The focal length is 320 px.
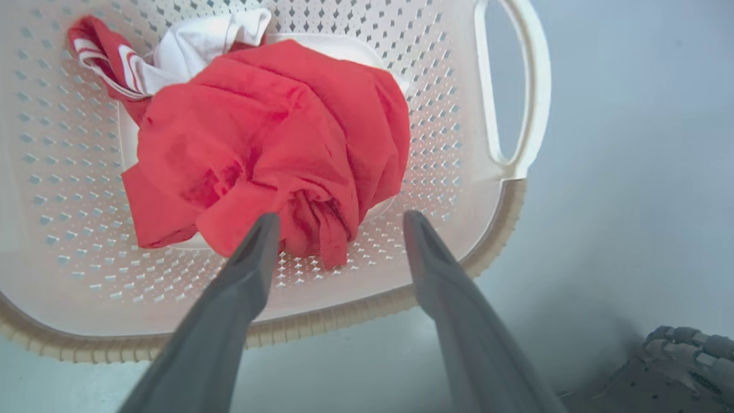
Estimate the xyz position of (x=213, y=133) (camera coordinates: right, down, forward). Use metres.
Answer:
(-0.105, -0.050, 0.211)

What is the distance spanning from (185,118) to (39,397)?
1.185 feet

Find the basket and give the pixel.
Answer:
(454, 107)

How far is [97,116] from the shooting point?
23.3 cm

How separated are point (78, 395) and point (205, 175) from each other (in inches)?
12.03

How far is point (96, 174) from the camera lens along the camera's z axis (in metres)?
0.226

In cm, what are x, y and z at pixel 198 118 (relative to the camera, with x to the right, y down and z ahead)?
(-11.4, -6.0, 20.9)

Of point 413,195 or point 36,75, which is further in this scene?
point 413,195

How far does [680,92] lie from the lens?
0.401 meters

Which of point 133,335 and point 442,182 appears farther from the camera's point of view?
point 442,182

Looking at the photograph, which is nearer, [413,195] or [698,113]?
[413,195]

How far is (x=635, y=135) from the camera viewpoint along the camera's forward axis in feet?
1.292

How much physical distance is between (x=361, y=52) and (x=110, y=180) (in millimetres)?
247

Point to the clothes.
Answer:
(273, 140)

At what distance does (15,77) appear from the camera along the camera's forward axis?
16.7 centimetres

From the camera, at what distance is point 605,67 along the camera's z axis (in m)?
0.383

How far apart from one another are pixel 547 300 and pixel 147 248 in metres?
0.420

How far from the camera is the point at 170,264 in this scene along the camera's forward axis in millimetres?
242

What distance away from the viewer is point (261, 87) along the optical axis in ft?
0.733
